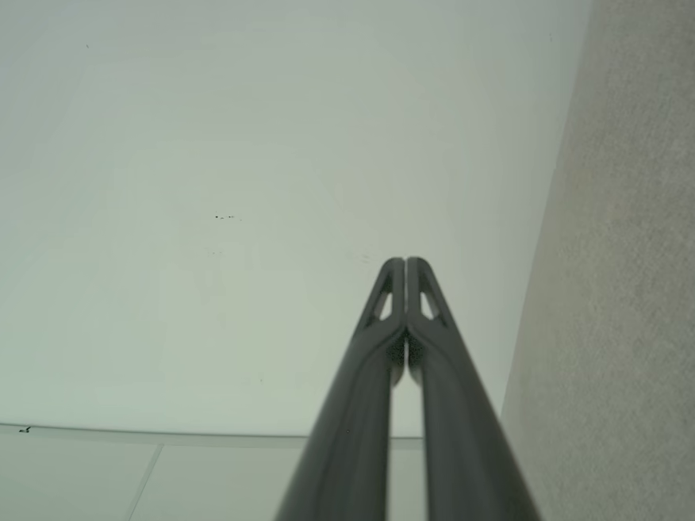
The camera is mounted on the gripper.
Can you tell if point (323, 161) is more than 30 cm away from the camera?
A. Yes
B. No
A.
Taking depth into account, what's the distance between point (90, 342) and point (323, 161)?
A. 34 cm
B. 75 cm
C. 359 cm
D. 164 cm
B.
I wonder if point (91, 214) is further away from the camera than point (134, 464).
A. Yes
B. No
B.
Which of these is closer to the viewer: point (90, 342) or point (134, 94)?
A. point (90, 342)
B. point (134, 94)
B.
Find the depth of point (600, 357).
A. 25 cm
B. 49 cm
A.
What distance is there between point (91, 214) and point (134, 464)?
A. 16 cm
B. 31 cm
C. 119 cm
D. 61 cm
D.
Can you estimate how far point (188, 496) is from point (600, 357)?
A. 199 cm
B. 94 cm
B.
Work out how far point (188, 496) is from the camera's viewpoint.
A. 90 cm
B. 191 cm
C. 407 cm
A.
